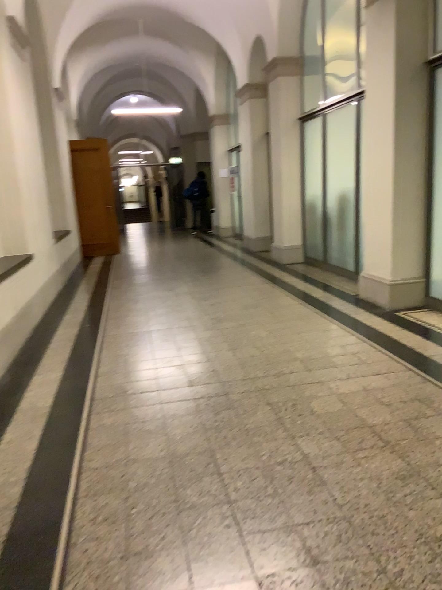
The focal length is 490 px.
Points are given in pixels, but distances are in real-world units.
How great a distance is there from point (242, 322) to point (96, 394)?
5.69ft

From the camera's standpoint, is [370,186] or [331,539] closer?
[331,539]

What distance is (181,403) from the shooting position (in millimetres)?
2861

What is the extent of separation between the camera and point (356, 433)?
2404 mm

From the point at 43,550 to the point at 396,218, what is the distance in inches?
154

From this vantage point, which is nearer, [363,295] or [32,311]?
[32,311]

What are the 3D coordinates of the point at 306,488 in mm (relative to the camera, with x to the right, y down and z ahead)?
(351, 815, 1992)

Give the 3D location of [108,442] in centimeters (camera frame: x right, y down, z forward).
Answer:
(-56, 77, 245)

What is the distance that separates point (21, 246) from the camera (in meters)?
4.81

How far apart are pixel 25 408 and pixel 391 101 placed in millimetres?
3846

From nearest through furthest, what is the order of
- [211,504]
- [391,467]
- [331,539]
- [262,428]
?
1. [331,539]
2. [211,504]
3. [391,467]
4. [262,428]

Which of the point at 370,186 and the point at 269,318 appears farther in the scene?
the point at 370,186

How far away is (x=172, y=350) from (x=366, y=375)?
148 cm

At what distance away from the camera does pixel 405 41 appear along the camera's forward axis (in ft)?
13.9

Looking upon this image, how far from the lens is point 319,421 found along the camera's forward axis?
8.36ft

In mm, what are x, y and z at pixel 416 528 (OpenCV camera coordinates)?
(698, 849, 1734)

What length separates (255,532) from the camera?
175 centimetres

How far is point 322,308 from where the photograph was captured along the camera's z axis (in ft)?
15.5

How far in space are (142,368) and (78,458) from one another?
1156 mm

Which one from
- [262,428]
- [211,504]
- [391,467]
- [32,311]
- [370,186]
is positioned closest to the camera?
[211,504]

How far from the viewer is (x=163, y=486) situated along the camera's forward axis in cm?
206

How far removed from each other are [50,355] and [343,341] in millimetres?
2287

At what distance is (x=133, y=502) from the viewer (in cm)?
196
